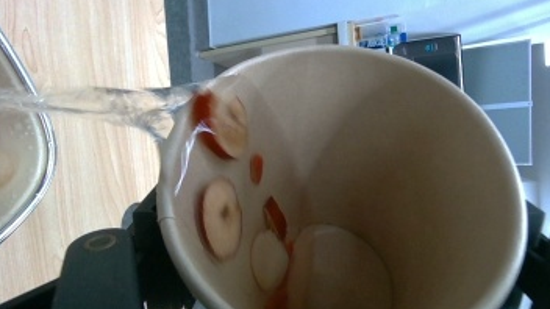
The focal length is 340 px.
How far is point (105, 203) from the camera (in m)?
0.35
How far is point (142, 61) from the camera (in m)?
0.41
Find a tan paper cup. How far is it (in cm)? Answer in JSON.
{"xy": [389, 177], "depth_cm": 11.7}
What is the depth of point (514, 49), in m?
2.10
